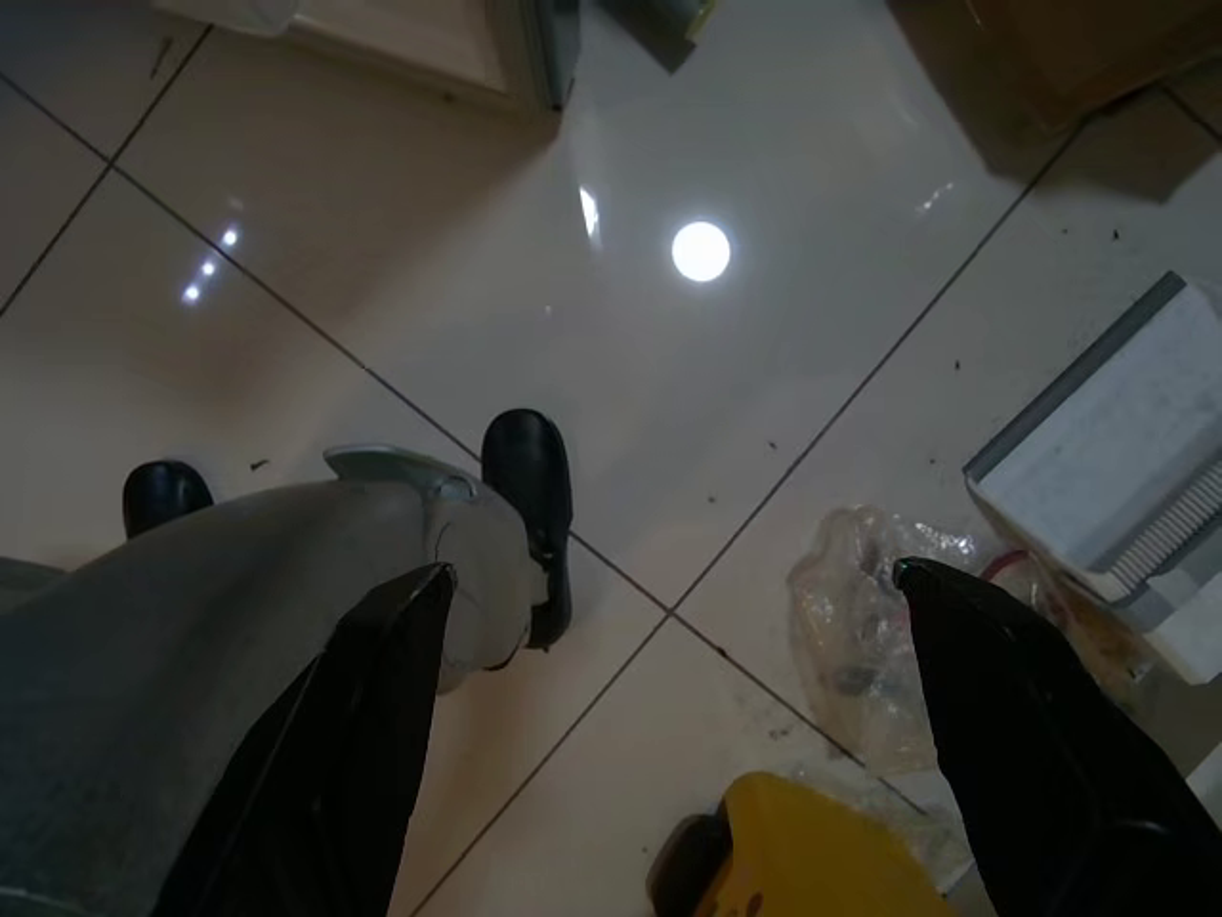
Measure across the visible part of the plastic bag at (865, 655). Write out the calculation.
True span ≈ 19.1 cm
Opposite edges: (842, 743), (902, 520)
Span in the image = √((902 − 842)² + (743 − 520)²) = 231 px
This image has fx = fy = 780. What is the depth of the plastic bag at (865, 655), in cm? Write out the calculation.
Depth = focal length × true span / span in the image = 780 × 19.1 / 231 = 64.5 cm
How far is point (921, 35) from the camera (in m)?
0.579
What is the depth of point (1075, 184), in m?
0.589
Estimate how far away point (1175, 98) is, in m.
0.579
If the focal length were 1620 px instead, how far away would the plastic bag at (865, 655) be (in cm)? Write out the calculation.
Depth = focal length × true span / span in the image = 1620 × 19.1 / 231 = 133.9 cm
